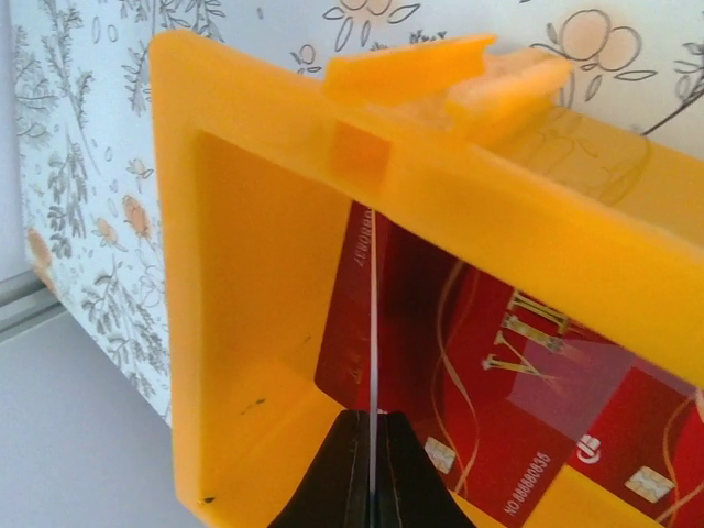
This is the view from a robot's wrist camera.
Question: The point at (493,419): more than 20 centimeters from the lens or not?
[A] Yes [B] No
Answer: [B]

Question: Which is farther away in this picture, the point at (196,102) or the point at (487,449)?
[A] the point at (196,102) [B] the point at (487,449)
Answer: [B]

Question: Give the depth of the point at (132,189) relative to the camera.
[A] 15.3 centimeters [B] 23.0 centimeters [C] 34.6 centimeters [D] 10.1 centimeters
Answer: [B]

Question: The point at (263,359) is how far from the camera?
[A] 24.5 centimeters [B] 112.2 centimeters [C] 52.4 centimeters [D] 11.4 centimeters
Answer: [D]

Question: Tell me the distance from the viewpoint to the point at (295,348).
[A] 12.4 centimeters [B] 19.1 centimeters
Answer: [A]

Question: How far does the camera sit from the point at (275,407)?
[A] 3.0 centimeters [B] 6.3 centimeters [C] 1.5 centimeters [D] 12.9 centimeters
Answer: [D]

